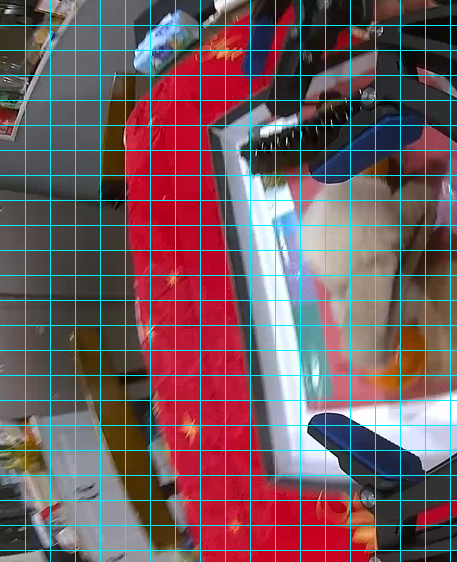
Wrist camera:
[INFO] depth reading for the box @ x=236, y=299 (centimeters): 19
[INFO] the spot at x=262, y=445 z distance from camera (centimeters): 16
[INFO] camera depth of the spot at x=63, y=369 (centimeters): 82
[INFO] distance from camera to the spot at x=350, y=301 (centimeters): 11
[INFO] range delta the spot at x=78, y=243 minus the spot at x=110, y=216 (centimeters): -16
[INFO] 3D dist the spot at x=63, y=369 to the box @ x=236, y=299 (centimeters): 92
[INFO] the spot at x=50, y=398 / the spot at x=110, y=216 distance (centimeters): 84
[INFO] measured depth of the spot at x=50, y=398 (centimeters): 74
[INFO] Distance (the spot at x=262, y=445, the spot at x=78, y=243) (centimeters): 112
